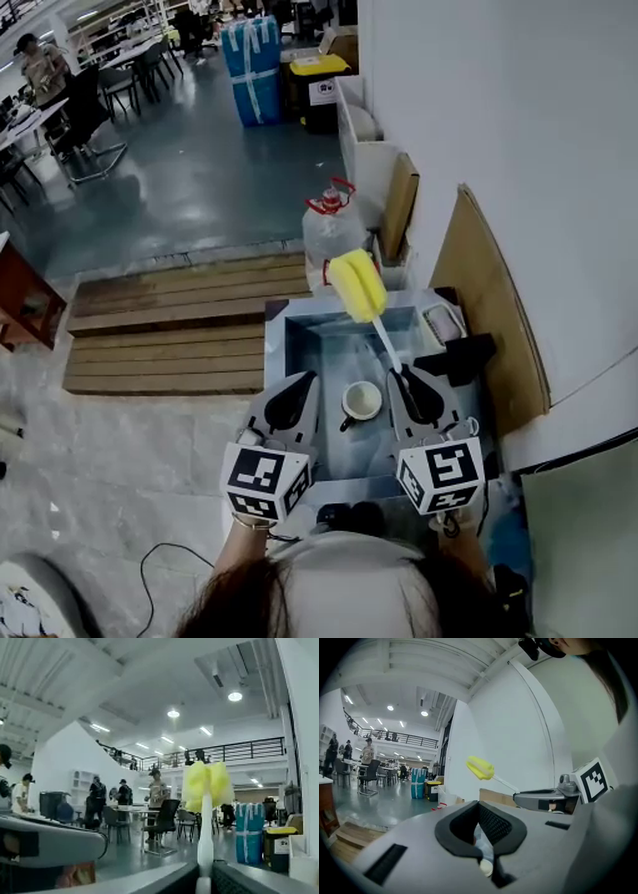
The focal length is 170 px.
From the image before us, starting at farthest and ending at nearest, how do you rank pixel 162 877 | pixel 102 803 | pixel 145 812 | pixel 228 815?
pixel 228 815
pixel 102 803
pixel 145 812
pixel 162 877

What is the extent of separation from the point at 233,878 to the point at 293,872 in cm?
121.6

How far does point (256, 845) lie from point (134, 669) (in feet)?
9.895

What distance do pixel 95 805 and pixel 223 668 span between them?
5.374 m

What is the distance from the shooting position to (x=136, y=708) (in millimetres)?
6560

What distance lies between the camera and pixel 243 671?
486.8 centimetres

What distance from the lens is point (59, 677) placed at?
250.2 centimetres

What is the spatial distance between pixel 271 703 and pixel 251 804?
5.322 meters

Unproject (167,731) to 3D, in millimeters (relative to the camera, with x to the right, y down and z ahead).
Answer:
(289, -1357, 6828)

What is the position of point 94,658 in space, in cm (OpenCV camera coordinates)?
(-85.0, -129.6, 197.7)

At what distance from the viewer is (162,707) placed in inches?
253.55

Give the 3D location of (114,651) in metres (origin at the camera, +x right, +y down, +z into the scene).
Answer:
(-0.630, -1.422, 1.998)

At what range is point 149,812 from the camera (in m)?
3.251

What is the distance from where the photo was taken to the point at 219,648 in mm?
1432

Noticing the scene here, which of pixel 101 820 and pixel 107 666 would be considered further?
pixel 101 820

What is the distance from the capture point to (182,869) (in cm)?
9.1

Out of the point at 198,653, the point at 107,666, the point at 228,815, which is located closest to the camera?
the point at 198,653

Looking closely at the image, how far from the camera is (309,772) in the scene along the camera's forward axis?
1.267 m

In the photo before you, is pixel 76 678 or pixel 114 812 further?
pixel 114 812

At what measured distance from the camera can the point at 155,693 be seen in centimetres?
600.6

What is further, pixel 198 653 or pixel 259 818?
pixel 259 818

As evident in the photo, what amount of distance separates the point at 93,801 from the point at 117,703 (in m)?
4.044

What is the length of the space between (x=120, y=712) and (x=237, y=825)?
19.400 feet
